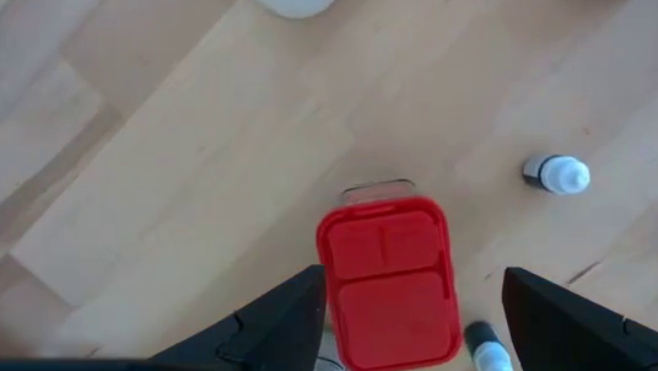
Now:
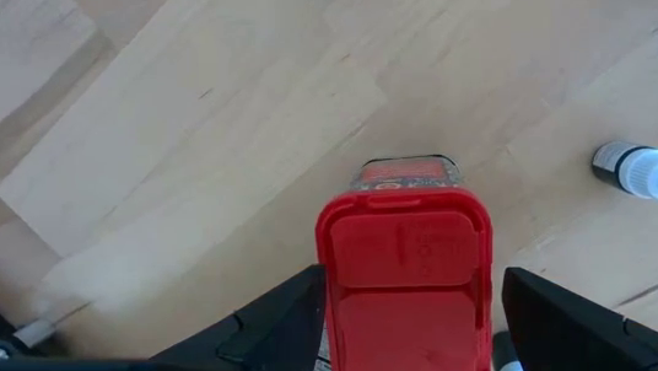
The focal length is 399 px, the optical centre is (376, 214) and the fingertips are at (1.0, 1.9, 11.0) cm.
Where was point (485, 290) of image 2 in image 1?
[448, 268]
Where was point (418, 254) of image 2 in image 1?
[395, 247]
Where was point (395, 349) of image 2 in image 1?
[386, 324]
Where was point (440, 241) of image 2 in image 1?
[411, 235]
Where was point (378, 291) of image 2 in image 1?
[368, 280]
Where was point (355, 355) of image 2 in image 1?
[355, 333]
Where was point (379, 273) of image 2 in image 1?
[367, 265]
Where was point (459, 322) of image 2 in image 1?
[432, 295]
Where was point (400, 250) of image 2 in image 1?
[382, 244]
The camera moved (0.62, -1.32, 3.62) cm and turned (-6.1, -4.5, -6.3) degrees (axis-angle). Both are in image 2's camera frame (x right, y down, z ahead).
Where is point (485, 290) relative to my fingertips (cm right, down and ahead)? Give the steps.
Same point in image 1: (448, 268)
Lens distortion: small
Corrected for the turn = (448, 268) rotated by (6.1, 4.5, 6.3) degrees = (476, 235)
Shift in y = 235 - 290 = -55 px
Pixels from centre = 235 - 214 = 21 px
Depth = (focal length * move down - pixels from centre * move ahead) / shift = (399 * (-1.32) - 21 * 3.62) / (-55) = (-526.68 - 76.02) / (-55) = -602.7 / (-55) = 11.0 cm
Right of the camera = (x - centre x) * depth / focal length = (485 - 376) * 11.0 / 399 = 3.0 cm
Down from the camera = (y - centre y) * depth / focal length = (290 - 214) * 11.0 / 399 = 2.1 cm
From the fingertips = (right, down, depth) - fingertips = (3.0, 2.1, 11.0) - (1.0, 1.9, 11.0) = (2.0, 0.2, 0.0) cm
Between the fingers? yes
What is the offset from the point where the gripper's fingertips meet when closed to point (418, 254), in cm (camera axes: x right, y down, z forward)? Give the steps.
Same point in image 1: (395, 247)
Lens distortion: small
Corrected for the turn = (395, 247) rotated by (6.1, 4.5, 6.3) degrees = (425, 208)
Shift in y = 208 - 254 = -46 px
Pixels from centre = 208 - 214 = -6 px
Depth = (focal length * move down - pixels from centre * move ahead) / shift = (399 * (-1.32) - (-6) * 3.62) / (-46) = (-526.68 - (-21.72)) / (-46) = -504.96 / (-46) = 11.0 cm
Right of the camera = (x - centre x) * depth / focal length = (418 - 376) * 11.0 / 399 = 1.2 cm
Down from the camera = (y - centre y) * depth / focal length = (254 - 214) * 11.0 / 399 = 1.1 cm
From the fingertips = (right, down, depth) - fingertips = (1.2, 1.1, 11.0) - (1.0, 1.9, 11.0) = (0.2, -0.8, 0.0) cm
Between the fingers? yes
